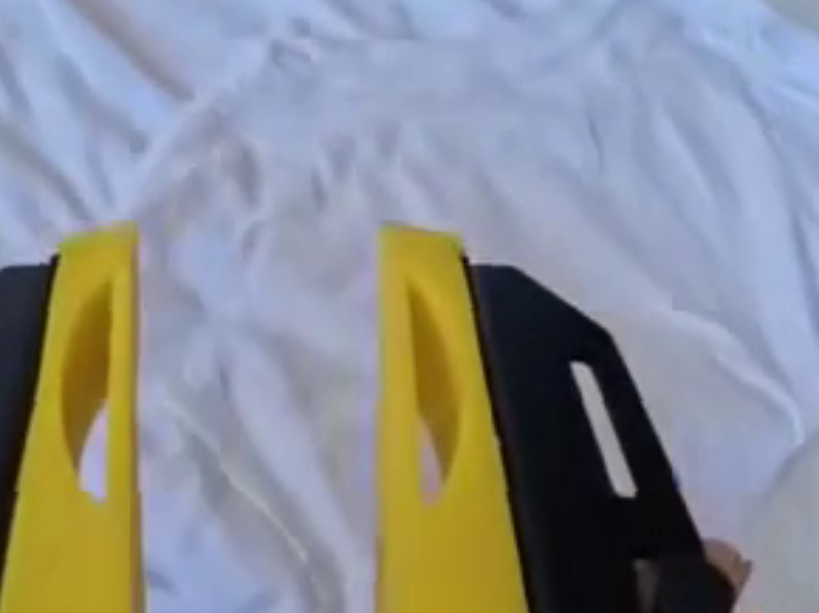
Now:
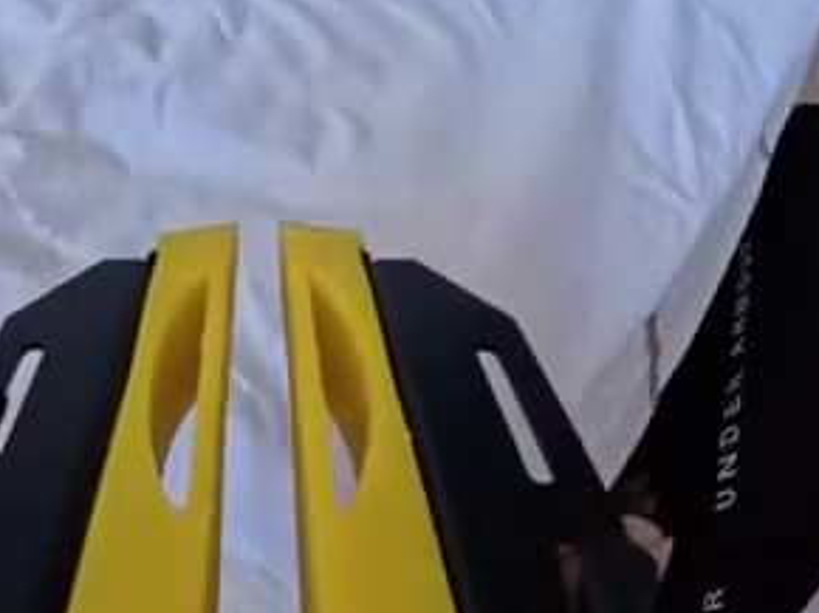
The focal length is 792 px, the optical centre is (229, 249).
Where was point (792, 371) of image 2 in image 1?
out of view
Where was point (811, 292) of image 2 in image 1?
out of view
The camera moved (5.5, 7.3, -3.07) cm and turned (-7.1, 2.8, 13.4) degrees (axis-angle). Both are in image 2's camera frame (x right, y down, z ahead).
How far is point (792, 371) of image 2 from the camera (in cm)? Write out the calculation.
Same point in image 1: out of view, so can't triangulate
Estimated depth ≈ 36.4 cm
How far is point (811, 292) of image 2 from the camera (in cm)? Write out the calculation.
Same point in image 1: out of view, so can't triangulate
Estimated depth ≈ 38.2 cm
